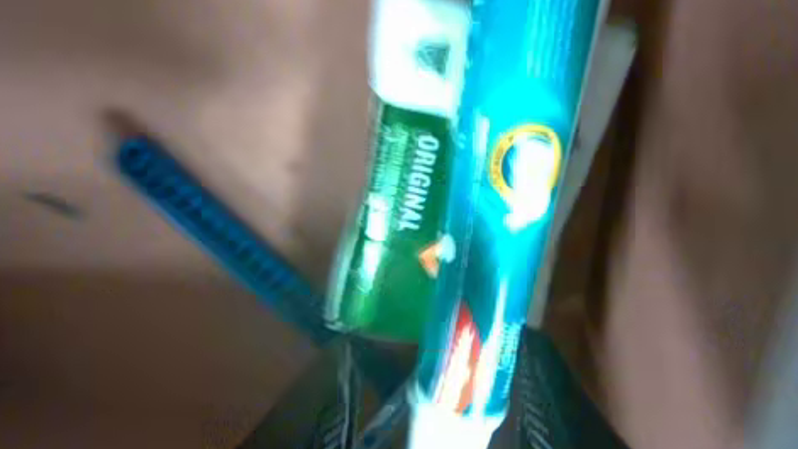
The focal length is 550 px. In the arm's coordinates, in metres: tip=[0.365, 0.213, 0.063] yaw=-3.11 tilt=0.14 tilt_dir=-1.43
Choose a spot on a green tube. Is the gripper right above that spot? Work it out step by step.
Green tube: pixel (402, 217)
Spot straight below the gripper: (416, 261)
Gap right in the image ≈ -0.003 m
Gap up in the image ≈ 0.011 m
Image right, in the arm's axes = (cos(yaw), sin(yaw)) = (cos(-3.11), sin(-3.11)) = (-1.000, -0.032)
Image up, in the arm's axes = (-sin(yaw), cos(yaw)) = (0.032, -1.000)
Move = gap right × image right + gap up × image up = -0.003 × (-1.000, -0.032) + 0.011 × (0.032, -1.000) = (0.003, -0.011) m
New position = tip + move = (0.365, 0.213) + (0.003, -0.011) = (0.368, 0.202) m
Length of the move = √(0.003² + (-0.011)²) = 0.011 m
Lined up (within 0.02 m)? 0.011 < 0.02, so yes
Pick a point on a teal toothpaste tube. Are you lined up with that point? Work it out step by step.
Teal toothpaste tube: pixel (512, 114)
Spot straight below the gripper: (416, 261)
Gap right in the image ≈ 0.017 m
Gap up in the image ≈ 0.041 m
Image right, in the arm's axes = (cos(yaw), sin(yaw)) = (cos(-3.11), sin(-3.11)) = (-1.000, -0.032)
Image up, in the arm's axes = (-sin(yaw), cos(yaw)) = (0.032, -1.000)
Move = gap right × image right + gap up × image up = 0.017 × (-1.000, -0.032) + 0.041 × (0.032, -1.000) = (-0.016, -0.042) m
New position = tip + move = (0.365, 0.213) + (-0.016, -0.042) = (0.349, 0.171) m
Length of the move = √((-0.016)² + (-0.042)²) = 0.045 m
Lined up (within 0.02 m)? 0.045 ≥ 0.02, so no
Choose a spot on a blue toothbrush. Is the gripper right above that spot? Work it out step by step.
Blue toothbrush: pixel (216, 227)
Spot straight below the gripper: (416, 261)
Gap right in the image ≈ -0.057 m
Gap up in the image ≈ -0.002 m
Image right, in the arm's axes = (cos(yaw), sin(yaw)) = (cos(-3.11), sin(-3.11)) = (-1.000, -0.032)
Image up, in the arm's axes = (-sin(yaw), cos(yaw)) = (0.032, -1.000)
Move = gap right × image right + gap up × image up = -0.057 × (-1.000, -0.032) + (-0.002) × (0.032, -1.000) = (0.057, 0.004) m
New position = tip + move = (0.365, 0.213) + (0.057, 0.004) = (0.422, 0.217) m
Length of the move = √(0.057² + 0.004²) = 0.057 m
Lined up (within 0.02 m)? 0.057 ≥ 0.02, so no
